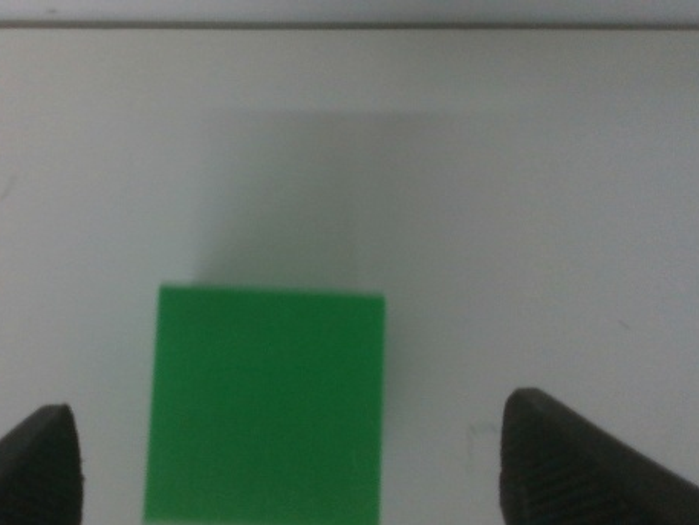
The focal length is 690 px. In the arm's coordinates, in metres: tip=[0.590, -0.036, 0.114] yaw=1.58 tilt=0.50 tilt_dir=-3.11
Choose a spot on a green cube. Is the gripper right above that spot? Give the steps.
Green cube: pixel (266, 406)
Going straight down, the gripper lands at: (301, 427)
Gap right in the picture ≈ -0.007 m
Gap up in the picture ≈ 0.005 m
Picture right, in the arm's axes = (cos(yaw), sin(yaw)) = (cos(1.58), sin(1.58)) = (-0.009, 1.000)
Picture up, in the arm's axes = (-sin(yaw), cos(yaw)) = (-1.000, -0.009)
Move = gap right · picture right + gap up · picture up = -0.007 · (-0.009, 1.000) + 0.005 · (-1.000, -0.009) = (-0.005, -0.007) m
Goal = tip + move = (0.590, -0.036) + (-0.005, -0.007) = (0.585, -0.043) m
Distance to move = √((-0.005)² + (-0.007)²) = 0.009 m
Lined up (within 0.02 m)? 0.009 < 0.02, so yes
